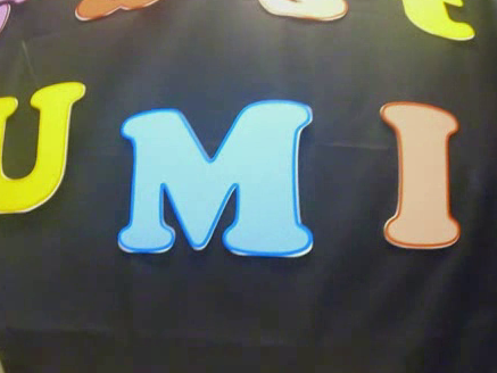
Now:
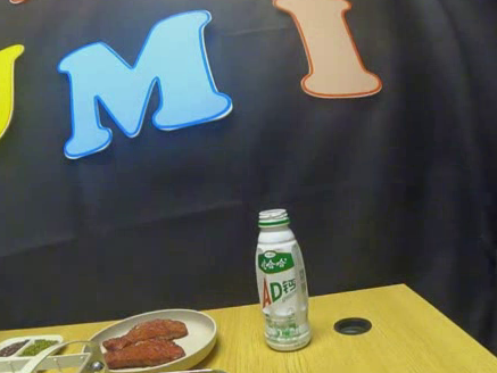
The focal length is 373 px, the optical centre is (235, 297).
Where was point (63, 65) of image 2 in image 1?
[128, 127]
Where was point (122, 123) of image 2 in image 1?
[188, 228]
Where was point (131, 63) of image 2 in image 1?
[210, 153]
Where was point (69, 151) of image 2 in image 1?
[124, 242]
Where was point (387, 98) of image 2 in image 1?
[459, 246]
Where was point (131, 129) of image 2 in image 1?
[197, 239]
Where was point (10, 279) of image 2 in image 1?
[41, 353]
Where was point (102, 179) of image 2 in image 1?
[155, 280]
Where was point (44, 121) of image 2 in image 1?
[99, 193]
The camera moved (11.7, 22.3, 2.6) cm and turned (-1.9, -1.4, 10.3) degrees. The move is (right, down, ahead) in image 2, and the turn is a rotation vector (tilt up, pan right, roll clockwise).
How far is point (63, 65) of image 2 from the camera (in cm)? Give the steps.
Match in image 1: (128, 127)
Lens distortion: too large to triangulate
Estimated depth ≈ 55.6 cm
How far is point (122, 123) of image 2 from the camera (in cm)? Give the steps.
Match in image 1: (188, 228)
Lens distortion: too large to triangulate
Estimated depth ≈ 58.9 cm
